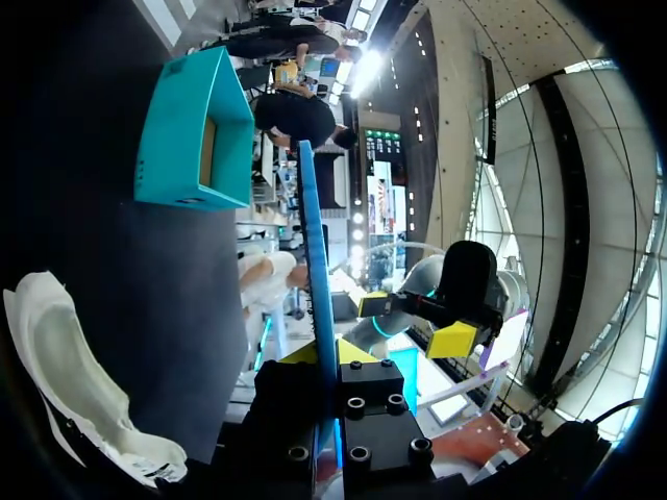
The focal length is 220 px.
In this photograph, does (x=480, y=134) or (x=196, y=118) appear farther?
(x=480, y=134)

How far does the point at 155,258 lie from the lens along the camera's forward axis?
327mm

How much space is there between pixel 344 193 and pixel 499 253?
5480mm

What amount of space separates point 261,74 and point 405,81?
24.030ft

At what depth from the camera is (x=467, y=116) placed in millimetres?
4511

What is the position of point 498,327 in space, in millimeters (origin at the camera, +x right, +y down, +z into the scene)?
(166, 72, 164)

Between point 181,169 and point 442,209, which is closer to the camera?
point 181,169

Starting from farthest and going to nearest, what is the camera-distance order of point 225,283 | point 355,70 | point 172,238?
point 355,70, point 225,283, point 172,238

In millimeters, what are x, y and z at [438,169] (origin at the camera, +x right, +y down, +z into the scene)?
(3162, -2545, 5636)

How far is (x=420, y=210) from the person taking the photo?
7.021 m

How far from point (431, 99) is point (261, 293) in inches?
296.84

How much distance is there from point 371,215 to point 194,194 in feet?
23.553

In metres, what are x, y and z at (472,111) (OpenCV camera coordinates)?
(4.086, -4.147, 4.385)

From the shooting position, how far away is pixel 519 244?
4.244 meters

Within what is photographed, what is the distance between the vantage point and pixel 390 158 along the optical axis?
278.28 inches

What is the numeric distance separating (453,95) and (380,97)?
9.623 feet

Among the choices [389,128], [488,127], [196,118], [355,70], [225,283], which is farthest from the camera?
[389,128]

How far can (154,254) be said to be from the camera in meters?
0.324

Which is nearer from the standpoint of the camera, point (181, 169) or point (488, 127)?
point (181, 169)

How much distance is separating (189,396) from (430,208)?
23.975 feet

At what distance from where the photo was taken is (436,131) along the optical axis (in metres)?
5.561

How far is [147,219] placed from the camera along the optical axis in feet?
0.971

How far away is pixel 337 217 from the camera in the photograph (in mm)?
7578
